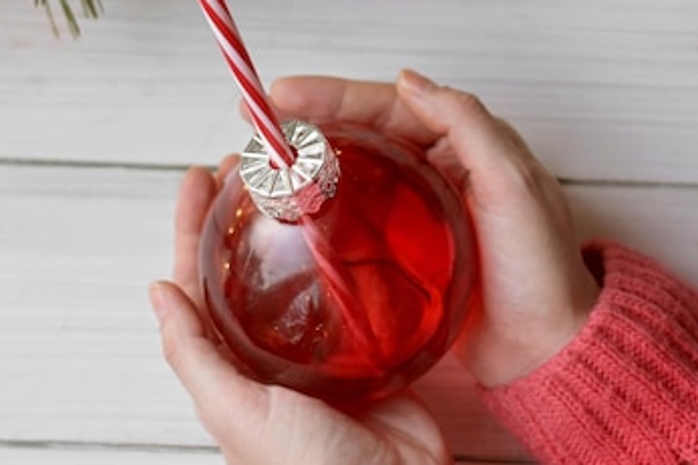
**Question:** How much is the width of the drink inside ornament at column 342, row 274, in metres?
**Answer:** 0.099

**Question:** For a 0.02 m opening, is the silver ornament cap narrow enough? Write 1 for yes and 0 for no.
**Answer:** 0

